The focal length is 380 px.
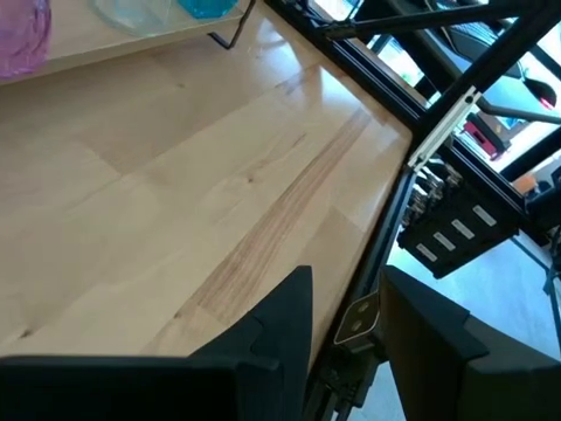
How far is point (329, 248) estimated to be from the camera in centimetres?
34.6

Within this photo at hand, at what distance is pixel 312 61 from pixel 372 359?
45.5 cm

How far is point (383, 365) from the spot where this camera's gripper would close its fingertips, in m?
0.166

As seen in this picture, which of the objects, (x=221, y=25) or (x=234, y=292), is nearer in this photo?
(x=234, y=292)

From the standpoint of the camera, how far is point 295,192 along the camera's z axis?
0.369m

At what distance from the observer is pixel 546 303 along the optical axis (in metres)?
2.257

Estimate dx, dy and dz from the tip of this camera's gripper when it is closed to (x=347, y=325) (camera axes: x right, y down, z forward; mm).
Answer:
(31, 64, 163)

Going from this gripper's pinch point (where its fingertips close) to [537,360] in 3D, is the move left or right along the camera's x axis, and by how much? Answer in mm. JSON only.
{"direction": "right", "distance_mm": 19}

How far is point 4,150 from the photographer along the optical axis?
249 millimetres

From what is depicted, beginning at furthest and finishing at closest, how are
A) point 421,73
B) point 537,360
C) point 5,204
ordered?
point 421,73, point 5,204, point 537,360

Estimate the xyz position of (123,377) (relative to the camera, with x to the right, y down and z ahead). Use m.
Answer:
(-0.015, 0.015, 0.036)

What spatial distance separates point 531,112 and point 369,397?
0.881 m

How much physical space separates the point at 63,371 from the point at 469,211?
2.211 feet

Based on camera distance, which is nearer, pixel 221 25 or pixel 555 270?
pixel 221 25

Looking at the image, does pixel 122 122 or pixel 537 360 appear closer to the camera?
pixel 537 360

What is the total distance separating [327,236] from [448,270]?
435 millimetres

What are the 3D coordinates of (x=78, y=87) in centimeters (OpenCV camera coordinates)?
(-15.8, -9.7, 31.0)

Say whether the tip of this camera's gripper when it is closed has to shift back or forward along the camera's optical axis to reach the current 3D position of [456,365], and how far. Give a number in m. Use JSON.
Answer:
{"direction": "back", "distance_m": 0.049}

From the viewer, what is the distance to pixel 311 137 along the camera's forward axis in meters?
0.442

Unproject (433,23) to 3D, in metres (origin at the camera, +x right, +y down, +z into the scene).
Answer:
(0.213, -0.260, 0.512)

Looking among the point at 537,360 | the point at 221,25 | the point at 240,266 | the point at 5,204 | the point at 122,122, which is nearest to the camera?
the point at 537,360

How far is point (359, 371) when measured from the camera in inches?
9.60

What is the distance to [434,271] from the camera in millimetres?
701

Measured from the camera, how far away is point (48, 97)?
28.9 cm

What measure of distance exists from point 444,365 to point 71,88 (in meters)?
0.331

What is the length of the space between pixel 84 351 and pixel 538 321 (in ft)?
8.280

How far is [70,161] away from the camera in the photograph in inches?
10.52
